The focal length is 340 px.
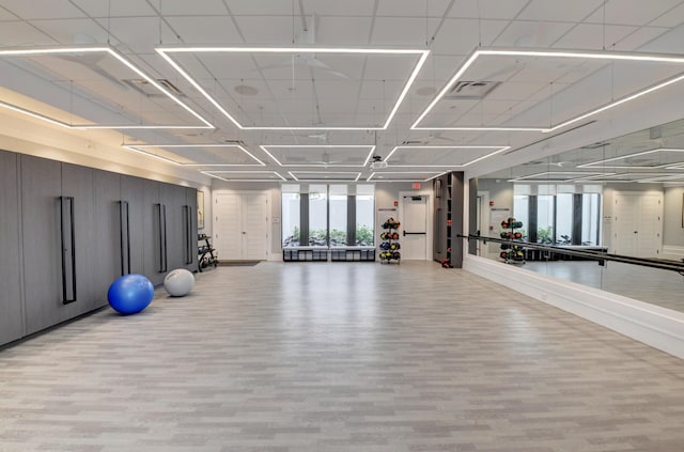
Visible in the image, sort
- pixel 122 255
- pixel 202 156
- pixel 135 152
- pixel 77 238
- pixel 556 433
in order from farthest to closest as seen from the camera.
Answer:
pixel 202 156, pixel 135 152, pixel 122 255, pixel 77 238, pixel 556 433

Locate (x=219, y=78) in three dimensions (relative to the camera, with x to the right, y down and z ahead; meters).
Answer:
(-1.62, -1.95, 4.44)

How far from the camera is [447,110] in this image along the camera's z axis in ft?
18.7

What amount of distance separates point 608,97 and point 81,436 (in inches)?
255

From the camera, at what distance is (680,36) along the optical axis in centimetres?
319

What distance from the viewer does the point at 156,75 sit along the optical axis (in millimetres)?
4387

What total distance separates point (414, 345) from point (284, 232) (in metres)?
9.49

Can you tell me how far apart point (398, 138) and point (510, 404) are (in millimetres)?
5955

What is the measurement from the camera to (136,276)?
5617 mm

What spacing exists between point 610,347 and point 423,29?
4.21 metres

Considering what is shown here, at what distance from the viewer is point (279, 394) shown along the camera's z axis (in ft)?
9.59

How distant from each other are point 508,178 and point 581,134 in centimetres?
291

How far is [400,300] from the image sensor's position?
6.40 meters

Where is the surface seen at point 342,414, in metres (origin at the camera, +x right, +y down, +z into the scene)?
(0.00, 1.48, 2.64)

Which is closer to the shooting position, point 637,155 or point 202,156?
point 637,155

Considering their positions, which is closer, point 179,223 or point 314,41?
point 314,41

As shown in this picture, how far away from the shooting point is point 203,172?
1103 cm

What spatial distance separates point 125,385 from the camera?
3107mm

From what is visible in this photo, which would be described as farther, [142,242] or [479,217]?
[479,217]

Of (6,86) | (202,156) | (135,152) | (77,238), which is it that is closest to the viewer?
(6,86)

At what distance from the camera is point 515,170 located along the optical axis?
307 inches

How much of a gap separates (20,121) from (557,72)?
24.9 ft

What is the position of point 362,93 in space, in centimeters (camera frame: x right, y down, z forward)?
(31, -196, 495)
